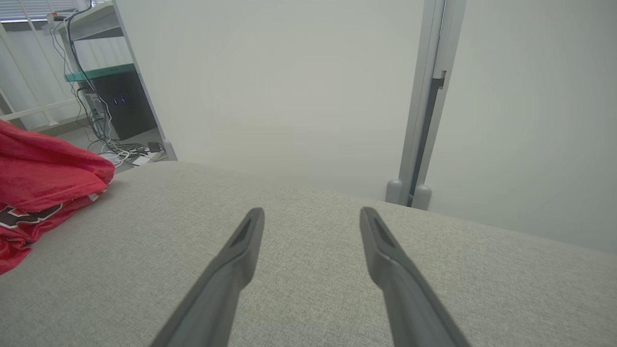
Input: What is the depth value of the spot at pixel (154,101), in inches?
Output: Its depth is about 36.9 inches.
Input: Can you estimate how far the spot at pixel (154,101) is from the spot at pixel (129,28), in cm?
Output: About 25.3 centimetres.
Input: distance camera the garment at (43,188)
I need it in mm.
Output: Somewhere near 315 millimetres.
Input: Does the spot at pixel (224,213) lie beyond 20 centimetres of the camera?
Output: Yes.
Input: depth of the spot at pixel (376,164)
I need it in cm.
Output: I'd say 64.4 centimetres.
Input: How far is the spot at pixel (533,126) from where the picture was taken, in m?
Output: About 0.437 metres.
